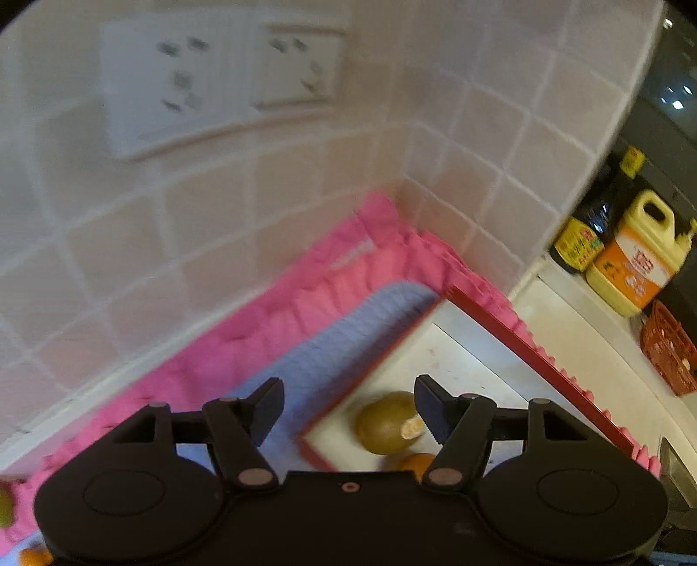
Find the distance between point (478, 412) and point (426, 439). Report lengths in meters. Just the number.
0.22
Is point (426, 439) more remote from the camera than point (478, 412)? Return a boolean.
true
Of point (568, 308) and point (231, 516), which sits deeper in the scene?
point (568, 308)
From the camera, how far is point (273, 253)? Report lengths in meters. Just the number.
0.32
Guess how far point (94, 283) is from the lens. Report lengths in meters. Just the number.
0.18
If I'm looking through this camera, how far away is point (293, 198)? Report lengths in meters. Just the number.
0.29
Find the real distance, not the image one, between point (231, 516) and point (293, 198). Report lengths in meters. Just the number.
0.28
What is the direct line distance between point (568, 308) and point (273, 253)? Report lengths in meters. Just the number.
0.53
